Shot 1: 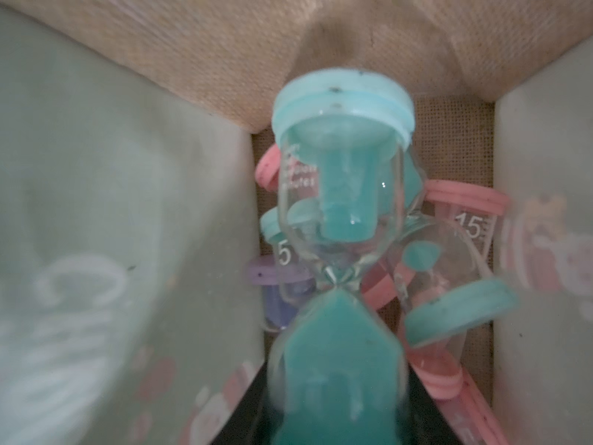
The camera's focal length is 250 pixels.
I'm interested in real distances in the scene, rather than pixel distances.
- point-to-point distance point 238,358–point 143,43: 147mm
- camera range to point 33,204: 71mm
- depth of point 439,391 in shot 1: 114mm
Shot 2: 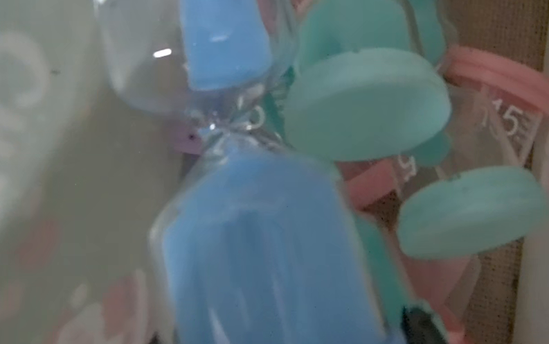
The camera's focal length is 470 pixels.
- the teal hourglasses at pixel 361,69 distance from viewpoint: 108mm
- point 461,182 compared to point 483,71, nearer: Point 461,182
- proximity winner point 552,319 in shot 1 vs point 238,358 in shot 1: Point 552,319 in shot 1
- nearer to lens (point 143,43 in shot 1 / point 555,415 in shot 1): Point 143,43 in shot 1
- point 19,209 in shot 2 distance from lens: 129mm
